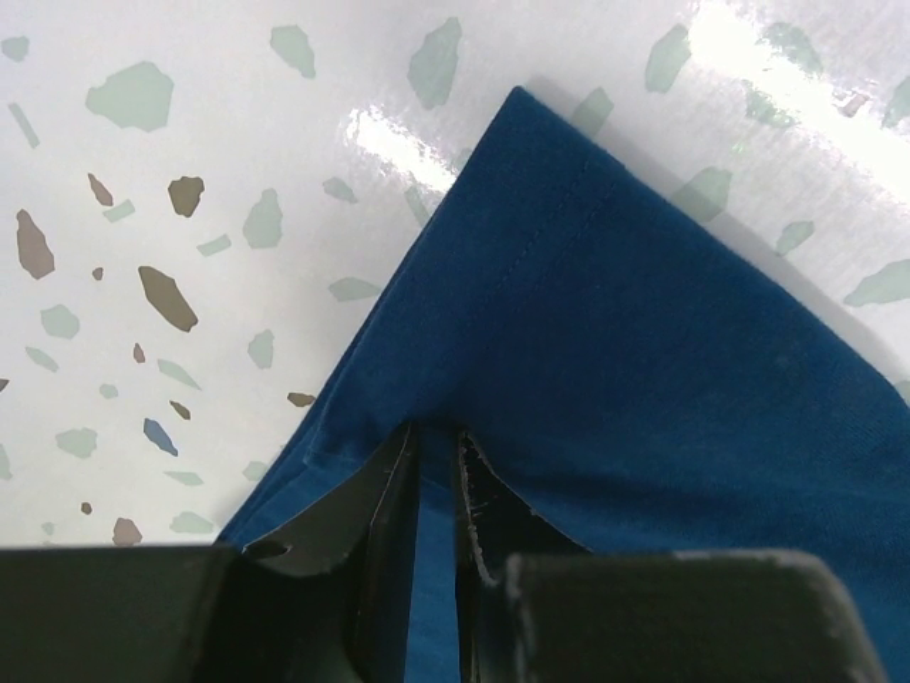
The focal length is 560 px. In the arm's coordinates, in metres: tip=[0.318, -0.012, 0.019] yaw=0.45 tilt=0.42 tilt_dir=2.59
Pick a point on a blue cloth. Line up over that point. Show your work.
Blue cloth: pixel (656, 394)
Going straight down, the gripper lands at: (435, 434)
Error right in the picture ≈ 0.054 m
Error up in the picture ≈ 0.020 m
Picture right, in the arm's axes = (cos(yaw), sin(yaw)) = (cos(0.45), sin(0.45)) = (0.900, 0.435)
Picture up, in the arm's axes = (-sin(yaw), cos(yaw)) = (-0.435, 0.900)
Move = error right × picture right + error up × picture up = 0.054 × (0.900, 0.435) + 0.020 × (-0.435, 0.900) = (0.040, 0.041) m
Goal = tip + move = (0.318, -0.012) + (0.040, 0.041) = (0.358, 0.029) m
Length of the move = √(0.040² + 0.041²) = 0.057 m
Lined up before moving (within 0.02 m)? 0.057 ≥ 0.02, so no
